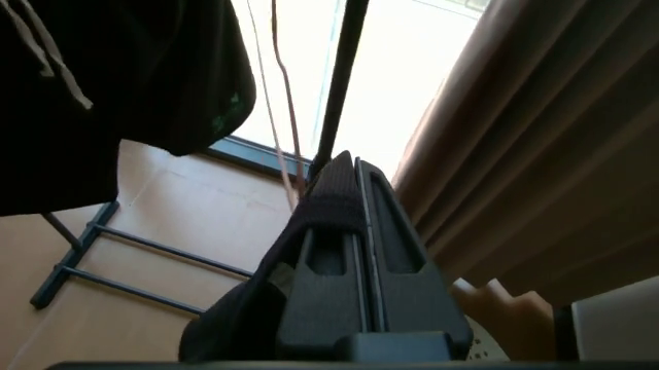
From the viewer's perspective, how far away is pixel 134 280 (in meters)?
1.096

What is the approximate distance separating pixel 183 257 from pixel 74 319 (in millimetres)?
351

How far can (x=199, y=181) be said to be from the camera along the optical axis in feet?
4.378

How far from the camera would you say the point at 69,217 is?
117.8cm

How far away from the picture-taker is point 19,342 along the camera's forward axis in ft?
3.190

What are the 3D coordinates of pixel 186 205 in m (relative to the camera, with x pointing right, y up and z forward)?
(-0.532, -0.071, 1.269)

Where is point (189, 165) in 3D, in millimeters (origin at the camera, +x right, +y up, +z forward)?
(-560, 85, 1367)

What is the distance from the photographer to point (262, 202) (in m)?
1.333

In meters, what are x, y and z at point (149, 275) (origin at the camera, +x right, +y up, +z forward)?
(-0.591, -0.300, 1.110)

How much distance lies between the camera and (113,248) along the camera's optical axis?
3.743 feet

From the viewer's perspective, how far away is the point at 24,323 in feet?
3.285

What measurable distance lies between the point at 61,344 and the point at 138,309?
21.4cm

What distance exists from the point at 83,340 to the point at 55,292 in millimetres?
203

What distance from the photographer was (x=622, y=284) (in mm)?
972

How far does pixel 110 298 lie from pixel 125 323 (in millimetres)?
99

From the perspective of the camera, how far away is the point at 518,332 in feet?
4.006

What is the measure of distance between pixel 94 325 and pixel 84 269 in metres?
0.188

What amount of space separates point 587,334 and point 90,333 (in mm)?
1542
